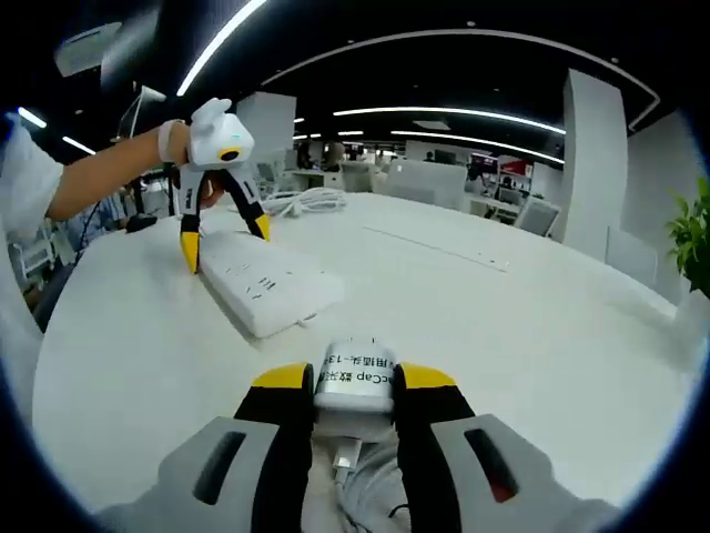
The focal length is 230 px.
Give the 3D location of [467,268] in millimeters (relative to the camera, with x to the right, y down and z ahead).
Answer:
(167, 1, 318)

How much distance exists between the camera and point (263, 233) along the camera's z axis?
12.00 inches

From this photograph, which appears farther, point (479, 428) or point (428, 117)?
point (428, 117)

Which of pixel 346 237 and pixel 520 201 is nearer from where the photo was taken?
pixel 346 237

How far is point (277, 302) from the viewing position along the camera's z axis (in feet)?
0.528

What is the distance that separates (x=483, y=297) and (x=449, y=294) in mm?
44

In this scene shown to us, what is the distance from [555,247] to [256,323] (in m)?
0.833

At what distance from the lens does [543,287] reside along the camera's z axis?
273 mm

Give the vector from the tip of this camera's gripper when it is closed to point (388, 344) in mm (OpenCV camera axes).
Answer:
(14, 2, 38)

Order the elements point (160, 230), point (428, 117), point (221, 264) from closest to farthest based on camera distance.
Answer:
1. point (221, 264)
2. point (160, 230)
3. point (428, 117)

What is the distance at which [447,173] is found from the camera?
3.339 feet

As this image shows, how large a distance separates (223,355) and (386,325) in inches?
5.05

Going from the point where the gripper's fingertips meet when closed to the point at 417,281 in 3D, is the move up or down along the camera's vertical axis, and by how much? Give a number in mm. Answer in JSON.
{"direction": "up", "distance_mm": 39}

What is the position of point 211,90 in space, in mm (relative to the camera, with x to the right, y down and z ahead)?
(-2726, -3374, 2874)

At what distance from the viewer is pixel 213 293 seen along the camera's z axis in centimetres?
20.5

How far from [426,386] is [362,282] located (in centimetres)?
17.5

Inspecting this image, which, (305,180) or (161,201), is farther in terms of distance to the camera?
(305,180)

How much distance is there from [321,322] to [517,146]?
5.840m

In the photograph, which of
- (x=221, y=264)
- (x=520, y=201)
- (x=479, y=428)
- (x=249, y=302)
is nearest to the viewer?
(x=479, y=428)

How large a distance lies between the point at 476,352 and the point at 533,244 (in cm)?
56.6

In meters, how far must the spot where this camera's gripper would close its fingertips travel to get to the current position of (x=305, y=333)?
0.064

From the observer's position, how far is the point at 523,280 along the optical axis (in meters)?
0.290

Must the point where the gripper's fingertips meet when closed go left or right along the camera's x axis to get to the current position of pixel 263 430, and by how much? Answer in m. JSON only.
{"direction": "left", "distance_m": 0.039}

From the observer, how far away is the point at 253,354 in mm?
142

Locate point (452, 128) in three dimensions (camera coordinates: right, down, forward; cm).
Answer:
(215.6, -306.3, 418.7)

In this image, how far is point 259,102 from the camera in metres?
3.211

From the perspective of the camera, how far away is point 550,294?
252 millimetres
